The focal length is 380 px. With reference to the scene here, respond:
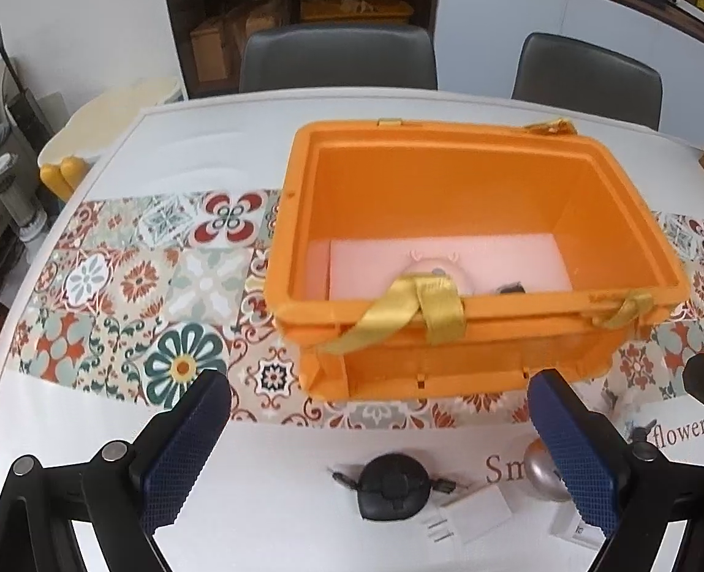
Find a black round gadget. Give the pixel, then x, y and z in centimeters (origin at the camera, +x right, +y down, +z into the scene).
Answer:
(390, 486), at (2.6, 14.8, 24.9)

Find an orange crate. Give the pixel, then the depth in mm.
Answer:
(469, 195), 346 mm

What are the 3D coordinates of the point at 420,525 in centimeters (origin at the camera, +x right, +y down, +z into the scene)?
(4.9, 18.9, 24.9)

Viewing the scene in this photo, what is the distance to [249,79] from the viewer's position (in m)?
0.639

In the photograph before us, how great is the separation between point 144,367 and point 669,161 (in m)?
0.933

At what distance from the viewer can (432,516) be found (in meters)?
0.253

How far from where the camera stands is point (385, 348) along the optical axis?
25.7cm

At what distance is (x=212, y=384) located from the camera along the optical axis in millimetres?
102

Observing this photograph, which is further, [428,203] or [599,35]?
[599,35]

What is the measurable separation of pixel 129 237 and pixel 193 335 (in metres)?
0.195

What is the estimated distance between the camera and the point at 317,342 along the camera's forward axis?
0.698ft

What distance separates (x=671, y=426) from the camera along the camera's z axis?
10.40 inches

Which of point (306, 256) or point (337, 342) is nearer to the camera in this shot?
point (337, 342)

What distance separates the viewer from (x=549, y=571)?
210 millimetres

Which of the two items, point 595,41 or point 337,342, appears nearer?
point 337,342

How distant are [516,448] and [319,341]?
0.202 metres

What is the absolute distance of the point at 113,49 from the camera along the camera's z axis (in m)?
1.200

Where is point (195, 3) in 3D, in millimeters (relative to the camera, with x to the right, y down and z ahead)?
(-564, -956, 946)

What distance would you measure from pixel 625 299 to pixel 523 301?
0.069 meters
